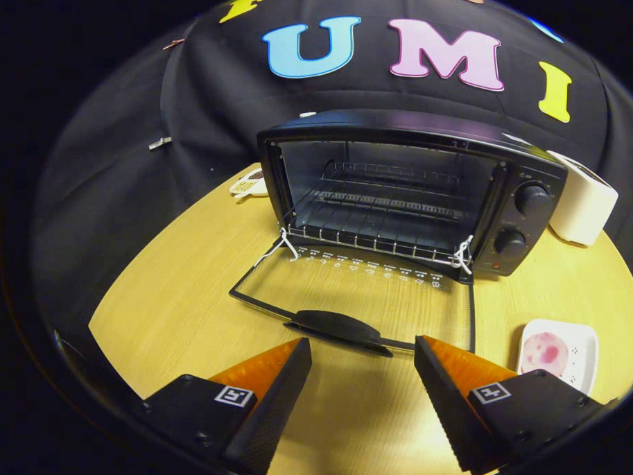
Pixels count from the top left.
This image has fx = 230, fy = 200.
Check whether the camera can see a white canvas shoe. no
distance from camera to pixel (224, 289)? 31.8 centimeters
Do you have the counter in sight? yes
